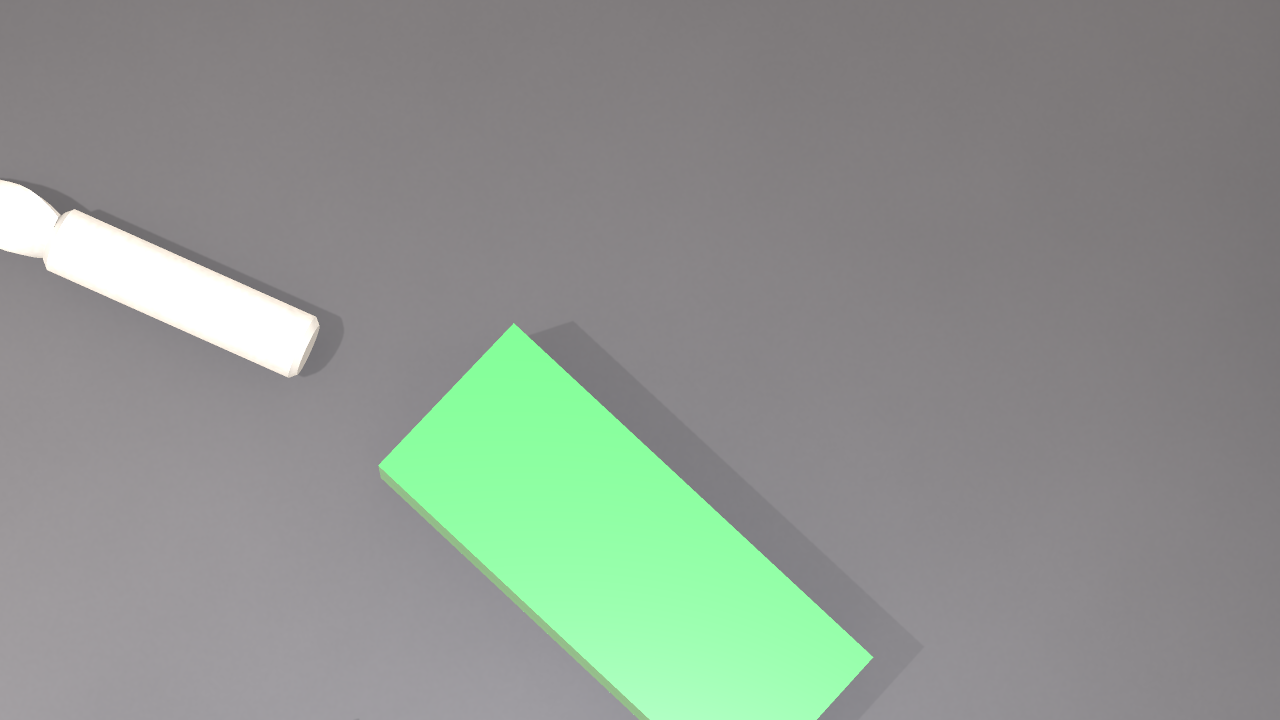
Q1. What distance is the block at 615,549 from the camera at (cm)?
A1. 39.1

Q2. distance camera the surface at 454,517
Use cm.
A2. 39.0

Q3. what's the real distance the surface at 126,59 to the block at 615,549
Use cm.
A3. 9.7

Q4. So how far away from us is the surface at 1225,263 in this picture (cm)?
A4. 41.8

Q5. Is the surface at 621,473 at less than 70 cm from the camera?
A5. yes

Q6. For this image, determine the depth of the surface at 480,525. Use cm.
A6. 39.1

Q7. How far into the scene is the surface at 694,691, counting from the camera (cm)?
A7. 38.9

